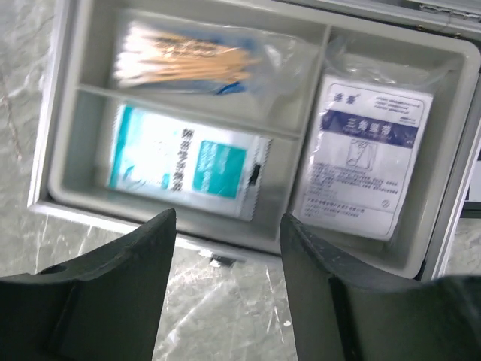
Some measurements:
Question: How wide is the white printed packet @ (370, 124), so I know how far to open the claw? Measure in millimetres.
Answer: 64 mm

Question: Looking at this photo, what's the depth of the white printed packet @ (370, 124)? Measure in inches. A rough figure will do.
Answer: Roughly 7 in from the viewpoint.

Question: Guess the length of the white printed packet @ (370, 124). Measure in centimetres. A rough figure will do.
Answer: 9 cm end to end.

